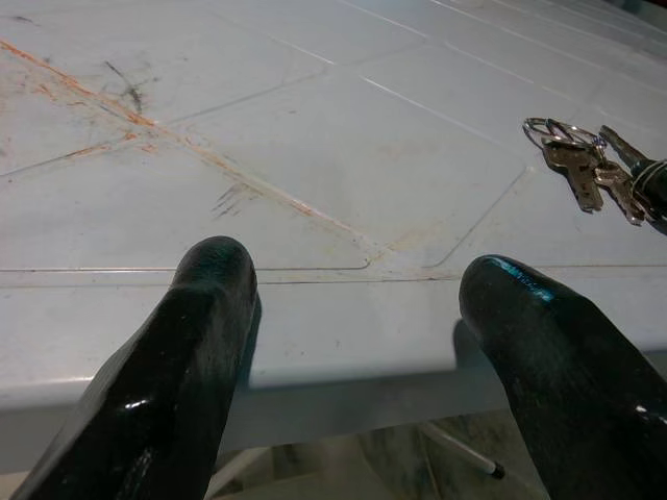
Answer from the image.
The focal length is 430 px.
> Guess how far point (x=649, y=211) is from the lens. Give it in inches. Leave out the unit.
7.5
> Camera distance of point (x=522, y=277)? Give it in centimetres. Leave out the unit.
8.8
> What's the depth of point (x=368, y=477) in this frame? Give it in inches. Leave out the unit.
32.3
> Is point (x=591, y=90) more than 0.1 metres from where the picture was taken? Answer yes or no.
yes
